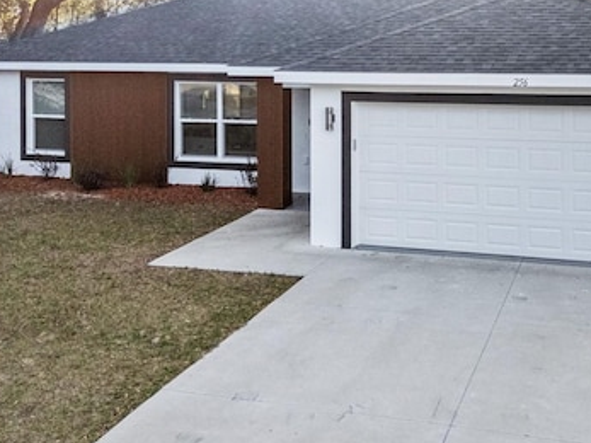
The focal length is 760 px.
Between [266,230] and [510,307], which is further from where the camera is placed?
[266,230]

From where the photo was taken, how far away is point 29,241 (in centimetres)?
1078

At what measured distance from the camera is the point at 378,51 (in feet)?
31.9

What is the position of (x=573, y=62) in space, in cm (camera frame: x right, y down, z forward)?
(321, -184, 839)

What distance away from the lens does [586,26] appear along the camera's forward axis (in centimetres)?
938

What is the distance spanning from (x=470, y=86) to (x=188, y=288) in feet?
12.9

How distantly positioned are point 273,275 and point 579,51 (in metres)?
4.46

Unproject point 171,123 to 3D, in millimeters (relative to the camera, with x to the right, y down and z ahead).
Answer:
(-2328, -1866, 14605)

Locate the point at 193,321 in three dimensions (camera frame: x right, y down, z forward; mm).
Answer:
(-931, 914, 7312)

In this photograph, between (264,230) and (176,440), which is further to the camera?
(264,230)

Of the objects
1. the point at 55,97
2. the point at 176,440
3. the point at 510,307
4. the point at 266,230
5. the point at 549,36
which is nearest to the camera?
the point at 176,440

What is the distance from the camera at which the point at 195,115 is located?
1452cm

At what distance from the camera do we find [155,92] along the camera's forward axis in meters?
14.5

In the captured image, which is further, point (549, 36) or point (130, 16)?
point (130, 16)

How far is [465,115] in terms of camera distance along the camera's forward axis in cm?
908

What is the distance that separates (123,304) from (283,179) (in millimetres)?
5142

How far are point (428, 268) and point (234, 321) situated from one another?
2596 mm

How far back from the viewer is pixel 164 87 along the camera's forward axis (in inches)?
569

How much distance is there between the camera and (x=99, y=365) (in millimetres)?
6375

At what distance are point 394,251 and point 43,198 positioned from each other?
722cm

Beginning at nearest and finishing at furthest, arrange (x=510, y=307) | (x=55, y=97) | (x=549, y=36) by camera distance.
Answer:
(x=510, y=307) < (x=549, y=36) < (x=55, y=97)

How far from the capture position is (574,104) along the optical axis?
8517mm

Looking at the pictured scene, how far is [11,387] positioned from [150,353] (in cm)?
106
